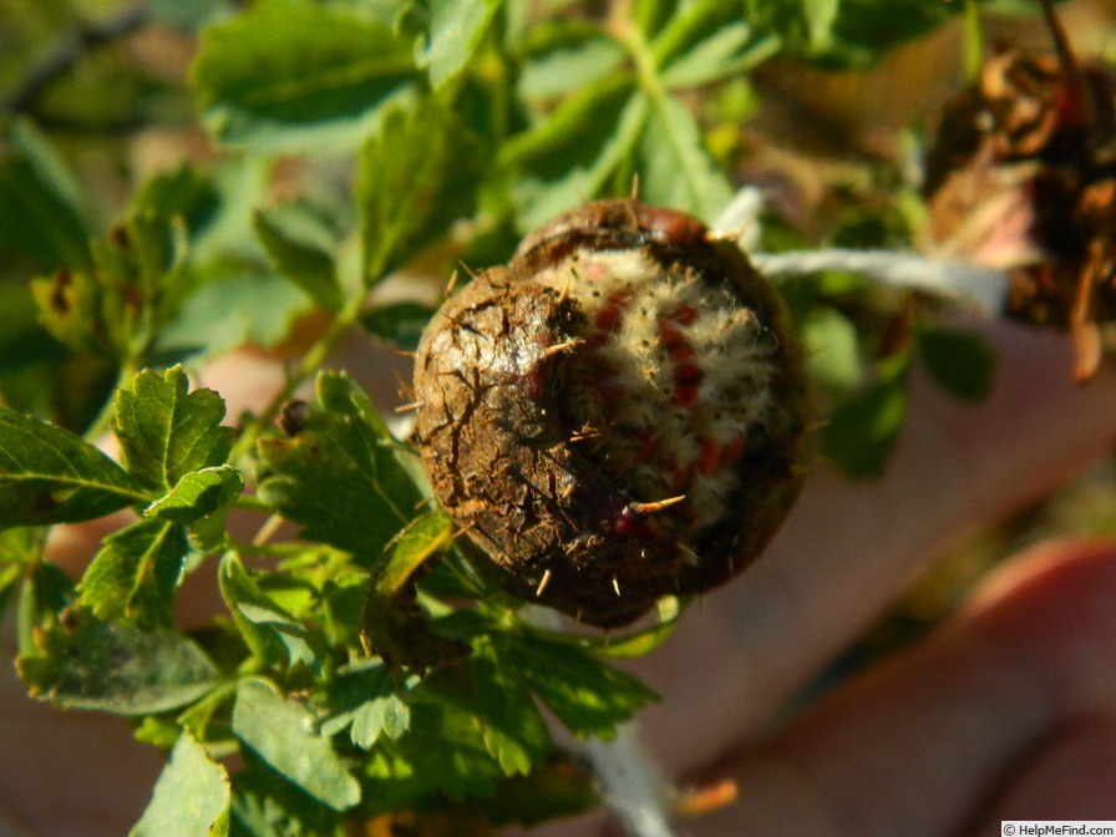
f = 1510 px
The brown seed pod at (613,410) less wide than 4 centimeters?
Yes.
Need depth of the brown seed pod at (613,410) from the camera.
71 millimeters.
